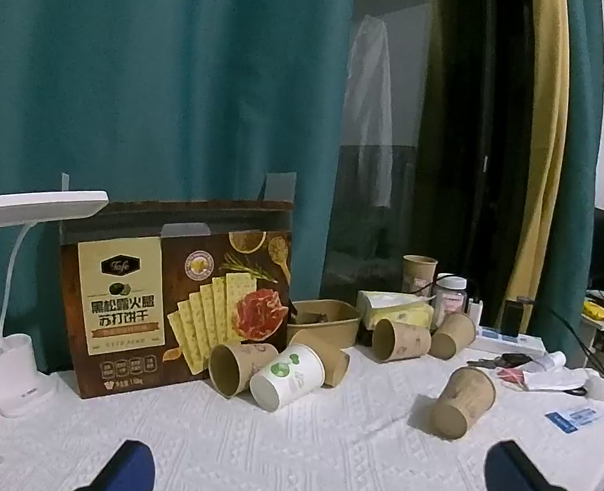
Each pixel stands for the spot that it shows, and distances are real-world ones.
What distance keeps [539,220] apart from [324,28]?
880 mm

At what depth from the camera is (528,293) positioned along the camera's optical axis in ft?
3.62

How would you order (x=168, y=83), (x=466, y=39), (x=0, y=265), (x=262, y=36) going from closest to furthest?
(x=0, y=265) < (x=168, y=83) < (x=262, y=36) < (x=466, y=39)

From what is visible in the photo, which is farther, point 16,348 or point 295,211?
point 295,211

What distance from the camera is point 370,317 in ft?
2.24

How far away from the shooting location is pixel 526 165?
110.0 centimetres

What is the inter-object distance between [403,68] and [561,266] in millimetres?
900

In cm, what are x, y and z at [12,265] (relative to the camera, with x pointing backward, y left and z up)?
(-40.9, 37.2, -0.3)

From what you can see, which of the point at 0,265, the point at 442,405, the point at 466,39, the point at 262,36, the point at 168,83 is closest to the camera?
the point at 442,405

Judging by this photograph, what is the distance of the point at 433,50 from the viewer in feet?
4.47

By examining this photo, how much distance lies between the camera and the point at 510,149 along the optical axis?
118.3cm

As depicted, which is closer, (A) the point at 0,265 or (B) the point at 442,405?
(B) the point at 442,405

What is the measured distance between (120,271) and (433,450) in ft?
1.48

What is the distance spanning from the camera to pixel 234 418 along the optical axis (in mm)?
457

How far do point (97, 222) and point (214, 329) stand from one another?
0.23 metres

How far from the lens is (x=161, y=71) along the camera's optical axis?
0.55 meters

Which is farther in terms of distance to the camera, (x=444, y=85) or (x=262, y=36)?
(x=444, y=85)

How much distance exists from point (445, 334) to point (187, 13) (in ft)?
2.31

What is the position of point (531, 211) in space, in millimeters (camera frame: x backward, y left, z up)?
(-1056, -690, 134)

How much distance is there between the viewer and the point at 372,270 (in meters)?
1.44

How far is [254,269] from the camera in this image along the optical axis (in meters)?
0.57

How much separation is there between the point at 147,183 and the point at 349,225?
3.112ft

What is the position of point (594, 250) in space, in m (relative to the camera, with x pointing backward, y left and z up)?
(-1.431, -1.307, 0.052)
